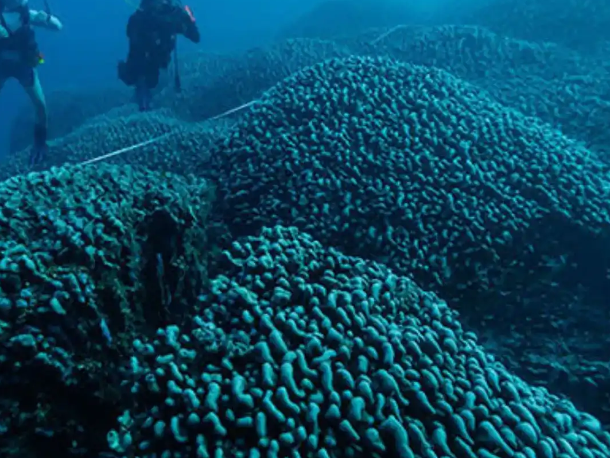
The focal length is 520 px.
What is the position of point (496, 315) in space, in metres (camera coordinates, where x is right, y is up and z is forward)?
(1.57, -0.71, 4.24)

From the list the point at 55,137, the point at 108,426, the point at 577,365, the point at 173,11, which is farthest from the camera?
the point at 55,137

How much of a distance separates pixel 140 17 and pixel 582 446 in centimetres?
857

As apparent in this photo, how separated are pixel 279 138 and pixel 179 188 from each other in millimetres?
1104

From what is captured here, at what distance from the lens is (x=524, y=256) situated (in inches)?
172

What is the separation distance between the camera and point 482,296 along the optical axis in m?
4.25

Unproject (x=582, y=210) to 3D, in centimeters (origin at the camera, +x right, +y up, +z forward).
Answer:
(245, 17, 452)

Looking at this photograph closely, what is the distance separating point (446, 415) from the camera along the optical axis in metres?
2.34

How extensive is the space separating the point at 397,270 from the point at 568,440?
1802 millimetres

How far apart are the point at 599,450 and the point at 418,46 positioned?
8.39m

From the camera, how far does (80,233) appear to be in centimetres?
315

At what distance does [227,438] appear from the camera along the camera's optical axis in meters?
2.20

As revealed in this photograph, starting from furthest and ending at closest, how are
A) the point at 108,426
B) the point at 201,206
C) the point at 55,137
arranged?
the point at 55,137
the point at 201,206
the point at 108,426

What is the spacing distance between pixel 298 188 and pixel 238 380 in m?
2.34

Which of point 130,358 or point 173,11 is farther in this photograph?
point 173,11

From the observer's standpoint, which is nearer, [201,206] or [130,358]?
[130,358]

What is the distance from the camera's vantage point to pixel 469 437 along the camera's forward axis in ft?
7.40

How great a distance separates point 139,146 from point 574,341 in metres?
5.29

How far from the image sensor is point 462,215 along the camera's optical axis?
14.0 ft

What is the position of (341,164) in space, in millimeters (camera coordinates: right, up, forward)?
(318, 566, 4499)

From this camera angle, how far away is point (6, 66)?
8.70 m

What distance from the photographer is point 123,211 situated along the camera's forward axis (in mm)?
3530

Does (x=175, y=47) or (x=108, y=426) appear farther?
(x=175, y=47)
